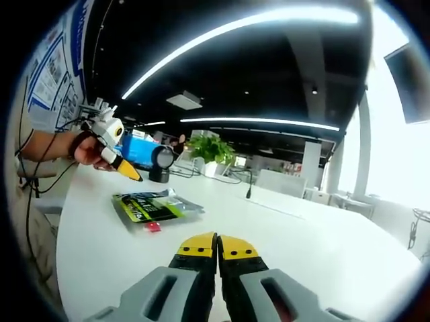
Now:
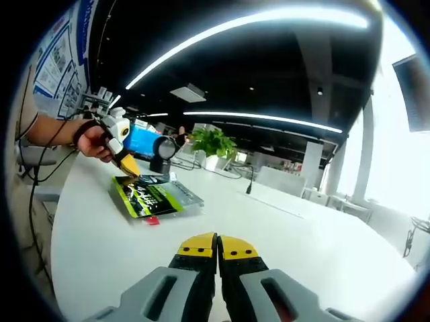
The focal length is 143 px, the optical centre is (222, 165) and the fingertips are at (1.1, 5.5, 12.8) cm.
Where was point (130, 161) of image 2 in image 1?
[129, 168]
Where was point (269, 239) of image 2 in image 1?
[269, 242]
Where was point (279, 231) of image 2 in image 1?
[278, 234]
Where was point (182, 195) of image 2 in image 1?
[182, 202]
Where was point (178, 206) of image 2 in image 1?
[178, 213]
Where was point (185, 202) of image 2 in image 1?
[185, 209]
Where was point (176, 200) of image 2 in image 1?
[176, 207]
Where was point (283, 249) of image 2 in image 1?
[282, 251]
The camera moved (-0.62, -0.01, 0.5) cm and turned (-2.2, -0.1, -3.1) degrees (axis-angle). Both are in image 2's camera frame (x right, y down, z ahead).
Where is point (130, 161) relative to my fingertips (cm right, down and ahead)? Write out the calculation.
In image 1: (129, 168)
Lens distortion: too large to triangulate
Depth by eye ≈ 24.1 cm
Right of the camera ≈ -18.3 cm
Down from the camera ≈ -0.7 cm
From the fingertips = (right, down, depth) − fingertips = (-18.3, -0.7, 24.1) − (1.1, 5.5, 12.8) = (-19.4, -6.2, 11.3) cm
Is that point where the fingertips would close? no
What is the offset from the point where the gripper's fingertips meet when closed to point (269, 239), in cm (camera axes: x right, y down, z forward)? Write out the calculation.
In image 1: (269, 242)
Lens distortion: too large to triangulate
Depth by eye ≈ 22.2 cm
Right of the camera ≈ 8.5 cm
Down from the camera ≈ 13.5 cm
From the fingertips = (right, down, depth) − fingertips = (8.5, 13.5, 22.2) − (1.1, 5.5, 12.8) = (7.4, 8.0, 9.4) cm
Is that point where the fingertips would close? no
